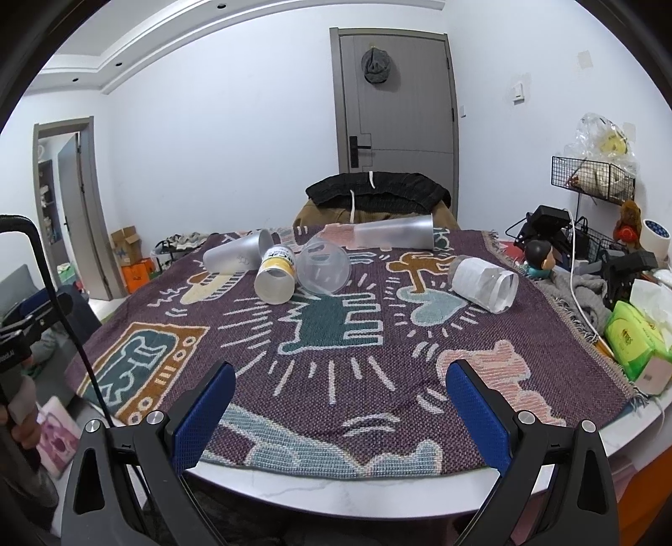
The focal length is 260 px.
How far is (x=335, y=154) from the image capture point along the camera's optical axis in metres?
1.673

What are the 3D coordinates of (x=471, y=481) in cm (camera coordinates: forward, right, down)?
(14.2, 10.4, 15.2)

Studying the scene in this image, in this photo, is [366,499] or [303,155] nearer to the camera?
[366,499]

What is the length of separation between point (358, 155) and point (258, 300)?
1587mm

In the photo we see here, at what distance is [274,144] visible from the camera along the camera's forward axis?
1.649 metres

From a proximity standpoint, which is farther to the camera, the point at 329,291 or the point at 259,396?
the point at 329,291

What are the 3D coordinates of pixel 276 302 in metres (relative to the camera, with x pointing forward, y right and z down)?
(0.397, -0.100, 0.021)

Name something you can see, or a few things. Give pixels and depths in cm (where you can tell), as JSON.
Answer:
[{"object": "white label", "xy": [469, 277], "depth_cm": 34.5}, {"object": "tall frosted cup", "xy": [395, 233], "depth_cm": 57.2}, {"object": "wire rack", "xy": [592, 174]}, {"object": "green tissue pack", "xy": [634, 340]}, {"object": "clear cup", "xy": [324, 269]}]

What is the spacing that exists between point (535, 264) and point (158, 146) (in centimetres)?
263.2

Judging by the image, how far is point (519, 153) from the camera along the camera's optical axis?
0.859 meters

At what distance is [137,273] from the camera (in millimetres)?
2047

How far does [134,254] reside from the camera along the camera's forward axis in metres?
2.003

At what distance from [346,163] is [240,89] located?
1.047m

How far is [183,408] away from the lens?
0.069 meters

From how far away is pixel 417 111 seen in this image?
4.812 feet

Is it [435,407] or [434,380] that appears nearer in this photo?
[435,407]

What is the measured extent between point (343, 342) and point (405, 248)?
0.351 metres

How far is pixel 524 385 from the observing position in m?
0.210
